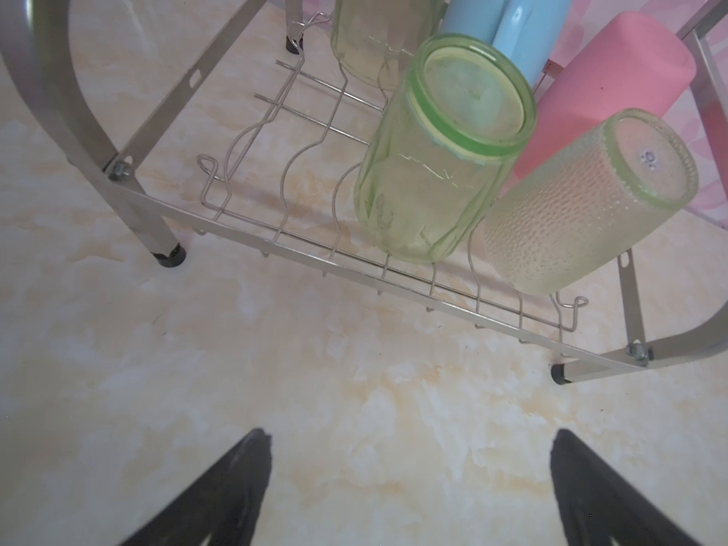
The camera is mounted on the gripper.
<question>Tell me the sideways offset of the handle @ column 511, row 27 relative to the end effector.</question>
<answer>Probably 0.063 m to the right.</answer>
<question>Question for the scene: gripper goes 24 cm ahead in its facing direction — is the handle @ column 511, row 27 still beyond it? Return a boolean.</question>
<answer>False</answer>
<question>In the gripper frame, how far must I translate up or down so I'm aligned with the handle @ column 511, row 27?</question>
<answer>Shift 0.127 m up.</answer>
